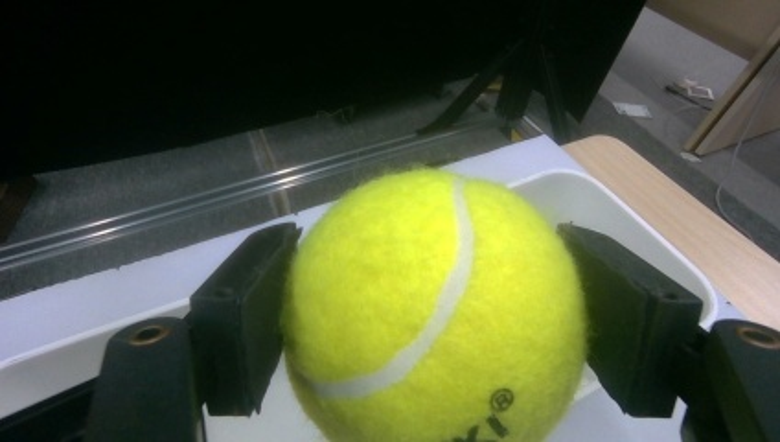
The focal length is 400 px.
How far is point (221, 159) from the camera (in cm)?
127.4
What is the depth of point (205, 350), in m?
0.066
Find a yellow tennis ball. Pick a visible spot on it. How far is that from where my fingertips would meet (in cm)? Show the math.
Where the fingertips would meet: pixel (420, 244), depth ≈ 11.2 cm
Yellow tennis ball: pixel (433, 304), depth ≈ 6.9 cm
Ahead = object depth − fingertip depth = 6.9 − 11.2 = -4.3 cm
Right of the fingertips ≈ -0.1 cm
Down from the fingertips ≈ 0.8 cm
Distance = √(ahead² + right² + down²) = √((-4.3)² + (-0.1)² + 0.8²) = 4.4 cm
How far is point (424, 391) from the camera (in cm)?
6.8
